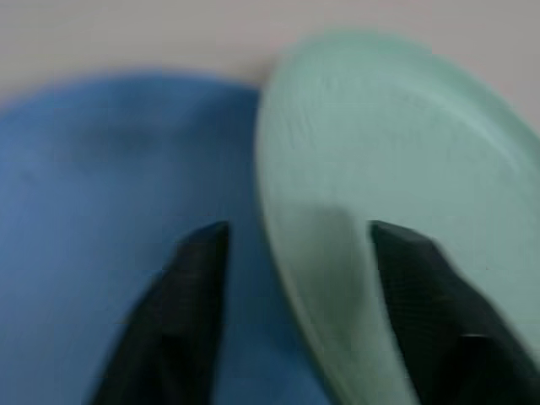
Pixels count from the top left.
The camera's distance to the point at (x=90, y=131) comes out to 130 millimetres.
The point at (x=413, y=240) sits 81 millimetres from the camera.
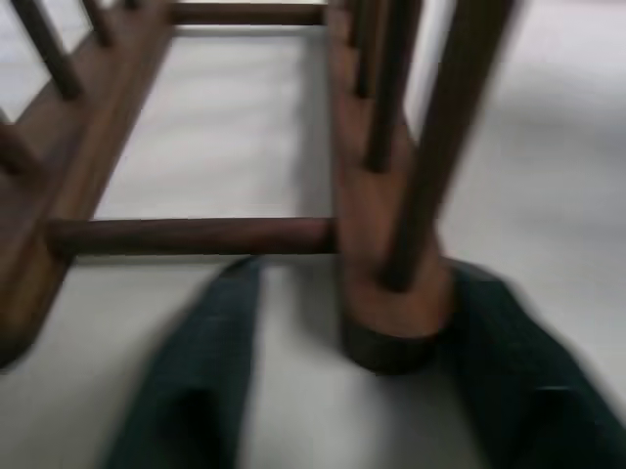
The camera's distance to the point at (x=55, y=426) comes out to 76 millimetres.
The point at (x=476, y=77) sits 54 millimetres from the camera.
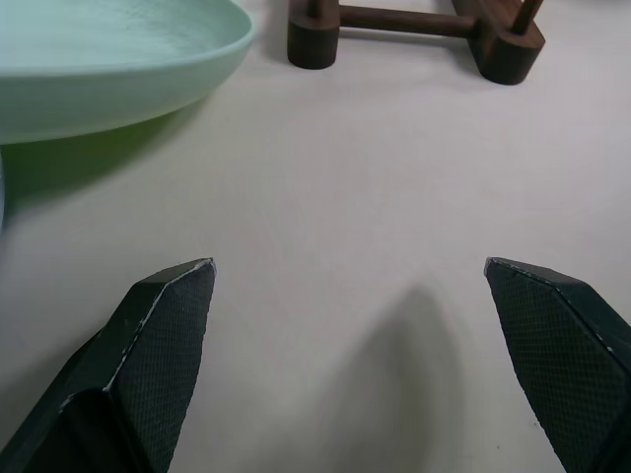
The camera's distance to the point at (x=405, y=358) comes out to 103 millimetres.
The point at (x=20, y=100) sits 77 millimetres from the camera.
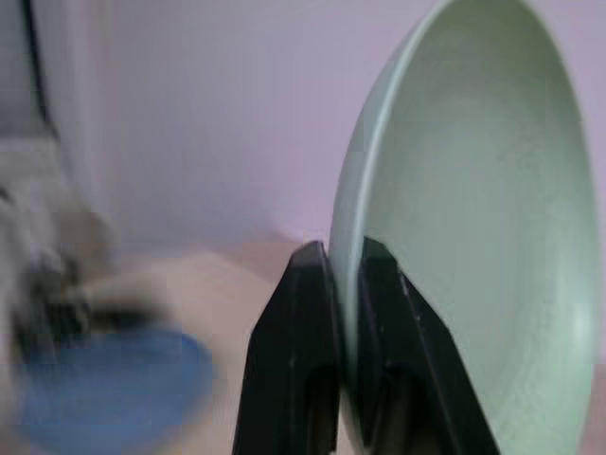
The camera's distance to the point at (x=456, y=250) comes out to 141 millimetres.
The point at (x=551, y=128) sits 162 millimetres from the camera.
